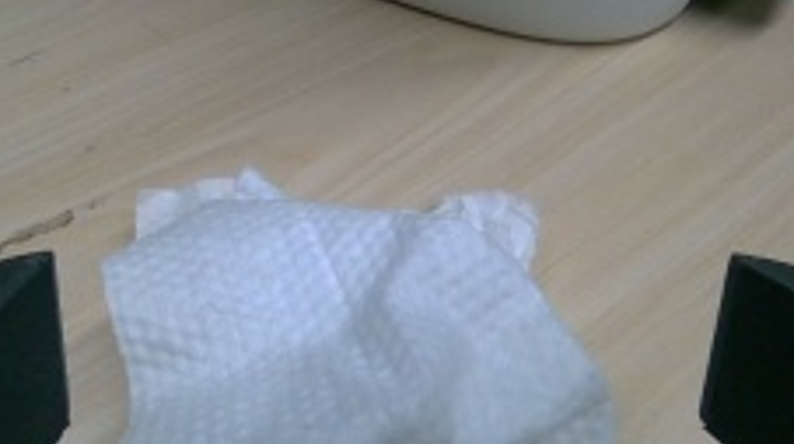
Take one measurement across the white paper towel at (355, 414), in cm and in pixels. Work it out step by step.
Real size ≈ 8.7 cm
Edges: (131, 414), (610, 414)
Size in the image = 610 - 131 = 479 px
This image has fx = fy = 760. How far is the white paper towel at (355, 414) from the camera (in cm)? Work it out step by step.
Distance from the camera = focal length × real size / size in the image = 760 × 8.7 / 479 = 13.8 cm
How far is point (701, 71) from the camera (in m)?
0.256
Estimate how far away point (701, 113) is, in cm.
24.2
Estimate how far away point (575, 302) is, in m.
0.191
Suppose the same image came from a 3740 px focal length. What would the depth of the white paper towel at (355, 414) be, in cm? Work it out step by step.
Distance from the camera = focal length × real size / size in the image = 3740 × 8.7 / 479 = 67.9 cm
